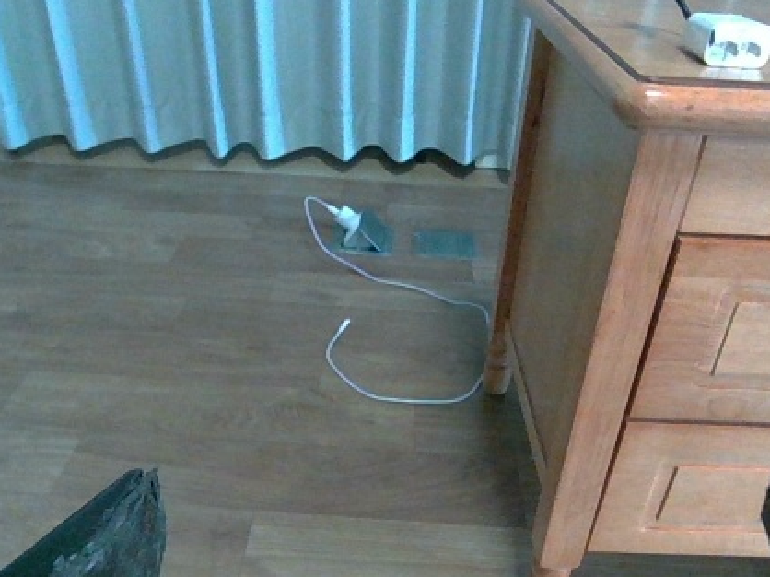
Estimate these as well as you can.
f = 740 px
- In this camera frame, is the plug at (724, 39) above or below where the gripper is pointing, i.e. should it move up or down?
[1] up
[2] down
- 1
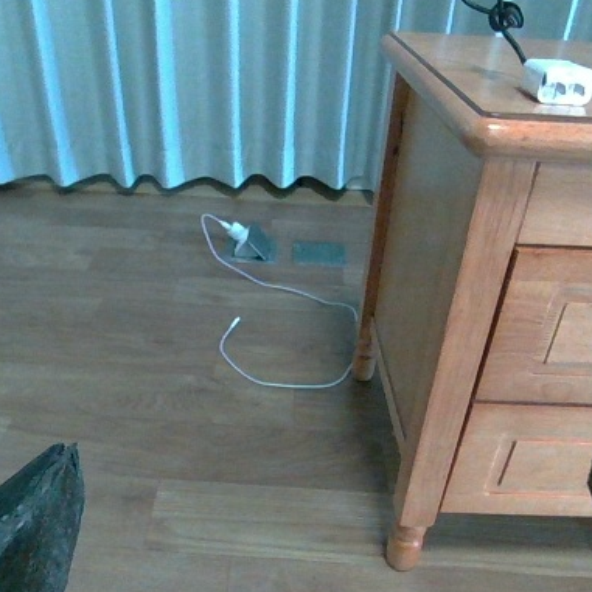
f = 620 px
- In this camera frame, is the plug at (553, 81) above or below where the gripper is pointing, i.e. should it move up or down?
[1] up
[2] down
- 1
